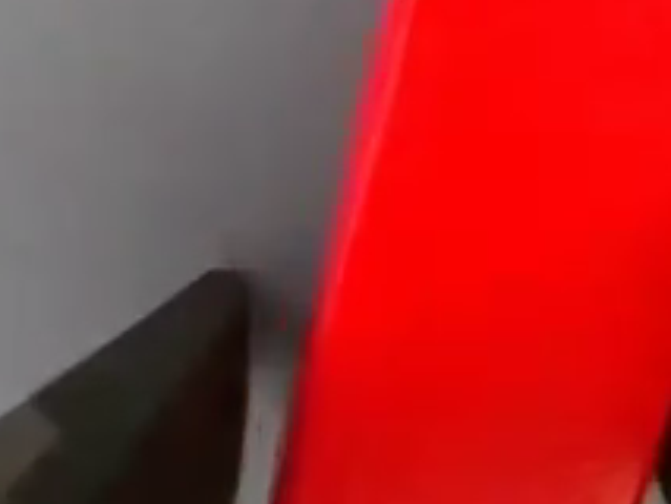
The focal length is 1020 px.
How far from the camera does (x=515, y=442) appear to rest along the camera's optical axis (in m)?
0.085

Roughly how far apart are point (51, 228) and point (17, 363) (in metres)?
0.017

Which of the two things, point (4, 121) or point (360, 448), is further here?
point (4, 121)

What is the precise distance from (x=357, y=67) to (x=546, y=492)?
0.047m

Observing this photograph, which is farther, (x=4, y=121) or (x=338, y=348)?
(x=4, y=121)

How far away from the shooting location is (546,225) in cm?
8.0

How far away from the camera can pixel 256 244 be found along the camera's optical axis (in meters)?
0.113

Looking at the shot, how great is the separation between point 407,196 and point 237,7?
3.7cm

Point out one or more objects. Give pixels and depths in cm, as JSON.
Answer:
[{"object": "red block", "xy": [543, 218], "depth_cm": 8.0}]

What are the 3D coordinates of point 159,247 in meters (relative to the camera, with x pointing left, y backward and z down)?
(0.019, -0.114, -0.001)

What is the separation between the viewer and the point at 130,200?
112 millimetres

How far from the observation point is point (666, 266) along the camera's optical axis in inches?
3.17

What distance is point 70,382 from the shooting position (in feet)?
0.262

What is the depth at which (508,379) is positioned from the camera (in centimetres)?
8.4

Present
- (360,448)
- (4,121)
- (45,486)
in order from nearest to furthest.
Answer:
(45,486)
(360,448)
(4,121)

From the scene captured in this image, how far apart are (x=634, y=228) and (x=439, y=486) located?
2.7cm

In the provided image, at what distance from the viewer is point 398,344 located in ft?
0.273

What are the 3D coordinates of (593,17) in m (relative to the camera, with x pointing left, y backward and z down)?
(-0.019, -0.075, -0.018)
